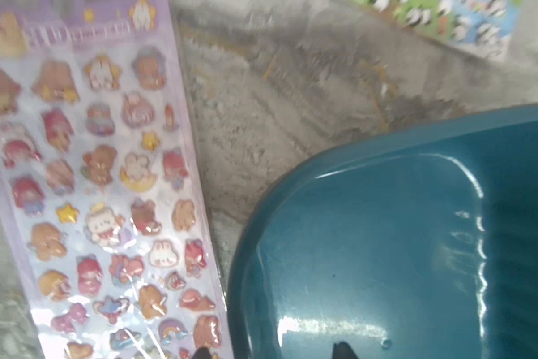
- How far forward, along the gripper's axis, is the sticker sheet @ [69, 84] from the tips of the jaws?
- 8.2 cm.
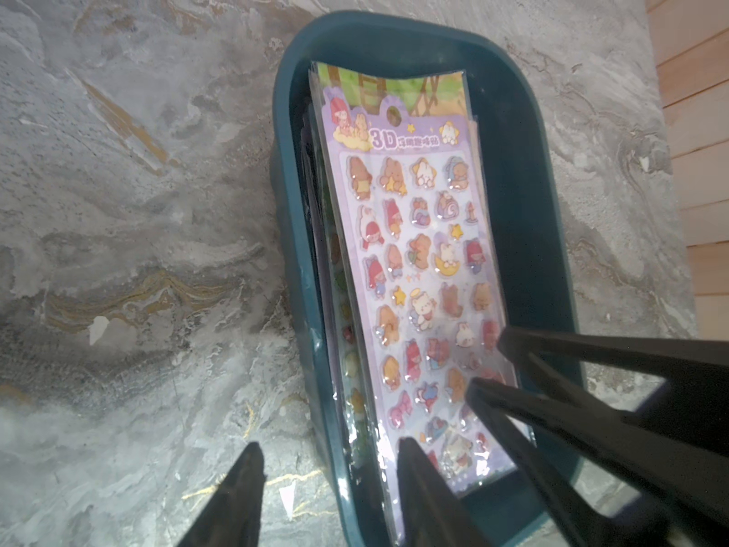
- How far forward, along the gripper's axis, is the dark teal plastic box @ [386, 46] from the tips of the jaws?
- 11.3 cm.
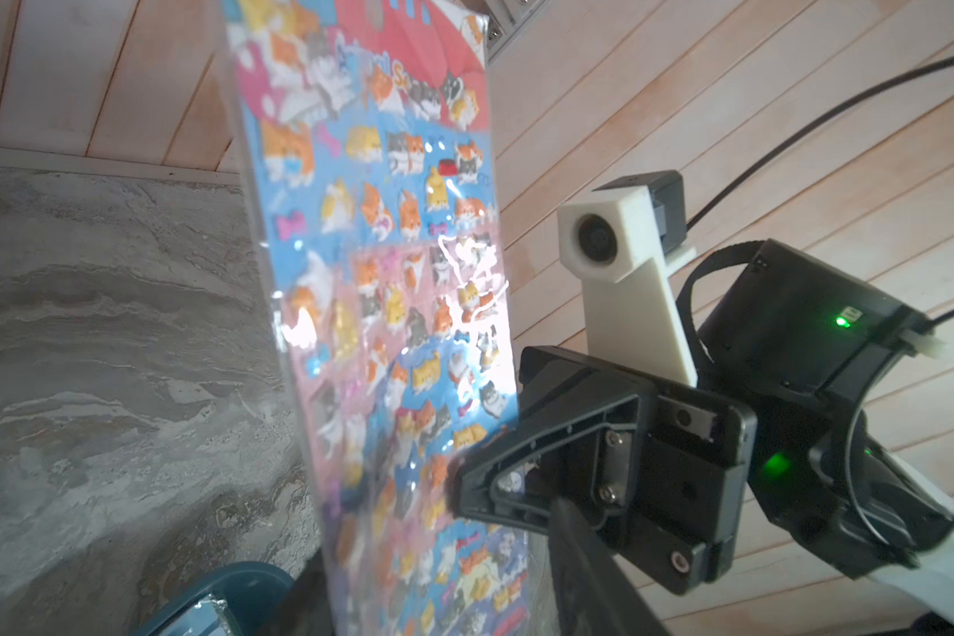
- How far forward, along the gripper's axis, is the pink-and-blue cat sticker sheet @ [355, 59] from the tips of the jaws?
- 3.8 cm.
